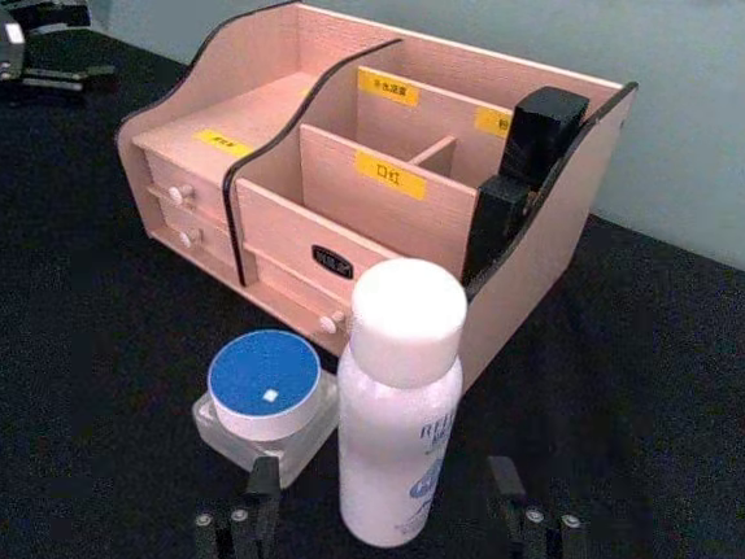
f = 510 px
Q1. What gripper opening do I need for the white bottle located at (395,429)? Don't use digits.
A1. four centimetres

